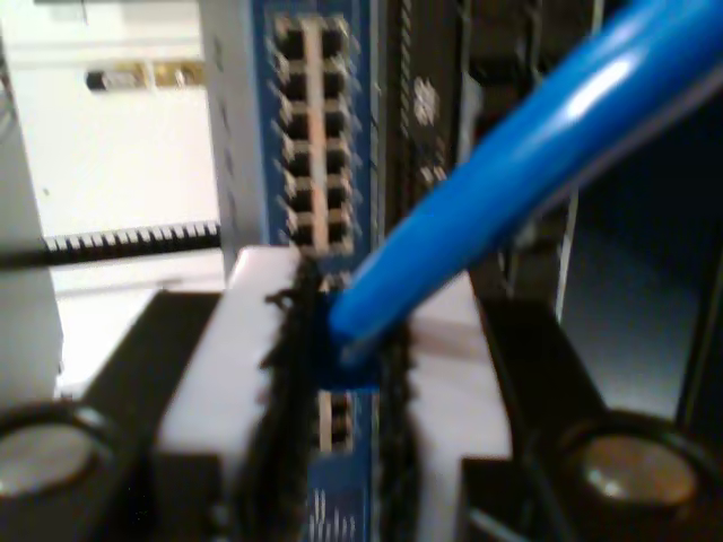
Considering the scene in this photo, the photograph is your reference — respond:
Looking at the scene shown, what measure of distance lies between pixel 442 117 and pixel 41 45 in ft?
7.377

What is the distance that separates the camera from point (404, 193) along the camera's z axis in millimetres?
274

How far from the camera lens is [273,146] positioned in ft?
0.871

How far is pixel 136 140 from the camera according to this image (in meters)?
2.299

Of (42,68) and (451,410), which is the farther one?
(42,68)

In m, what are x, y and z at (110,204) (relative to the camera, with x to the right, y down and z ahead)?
(-0.874, -0.214, 2.331)

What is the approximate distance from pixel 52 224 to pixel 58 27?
630mm

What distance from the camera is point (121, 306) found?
2.813 metres

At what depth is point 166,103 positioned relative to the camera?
230.3 centimetres

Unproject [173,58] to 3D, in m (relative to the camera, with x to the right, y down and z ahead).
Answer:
(-0.644, -0.690, 2.273)

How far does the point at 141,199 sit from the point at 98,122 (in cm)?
27.9

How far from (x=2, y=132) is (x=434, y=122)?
414 millimetres

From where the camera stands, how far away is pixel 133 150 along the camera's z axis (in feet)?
7.559

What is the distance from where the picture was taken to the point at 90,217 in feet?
7.653

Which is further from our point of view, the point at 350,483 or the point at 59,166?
the point at 59,166

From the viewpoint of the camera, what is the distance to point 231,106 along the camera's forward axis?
12.95 inches

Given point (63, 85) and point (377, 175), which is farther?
point (63, 85)
